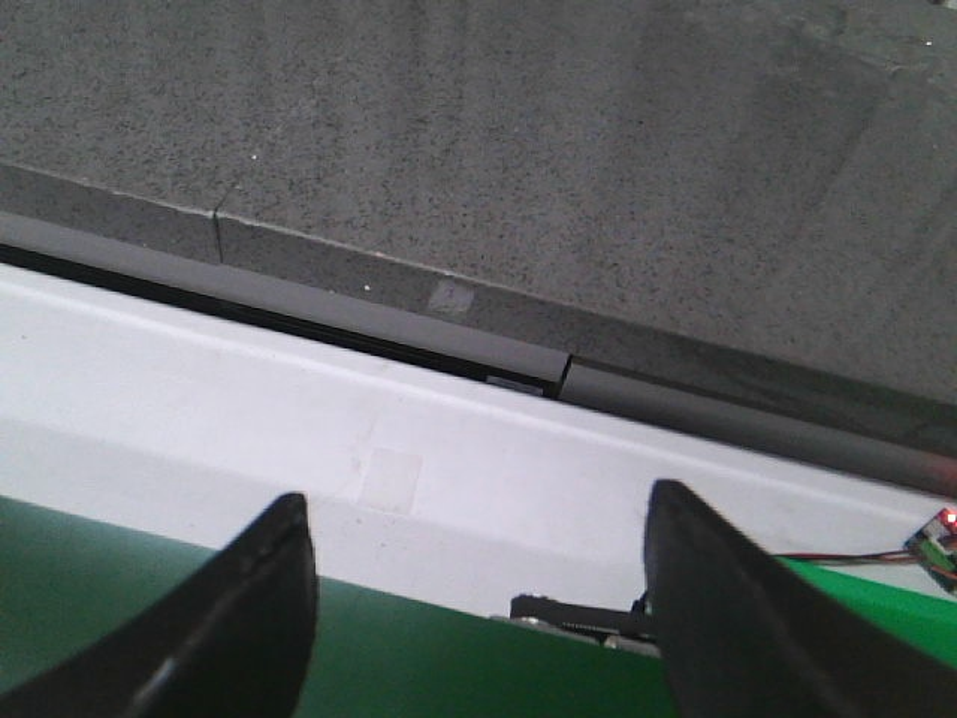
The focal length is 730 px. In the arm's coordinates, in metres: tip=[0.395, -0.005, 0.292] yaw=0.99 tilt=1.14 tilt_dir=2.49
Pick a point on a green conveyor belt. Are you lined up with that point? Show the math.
Green conveyor belt: at (394, 657)
Going straight down, the gripper lands: below the image
Offset right in the image ≈ -0.010 m
Offset up in the image ≈ 0.061 m
Image right, in the arm's axes = (cos(yaw), sin(yaw)) = (cos(0.99), sin(0.99)) = (0.549, 0.836)
Image up, in the arm's axes = (-sin(yaw), cos(yaw)) = (-0.836, 0.549)
Move = offset right · image right + offset up · image up = -0.010 · (0.549, 0.836) + 0.061 · (-0.836, 0.549) = (-0.056, 0.025) m
Goal = tip + move = (0.395, -0.005) + (-0.056, 0.025) = (0.339, 0.020) m
Distance to move = √((-0.056)² + 0.025²) = 0.061 m
Lined up (within 0.02 m)? 0.061 ≥ 0.02, so no
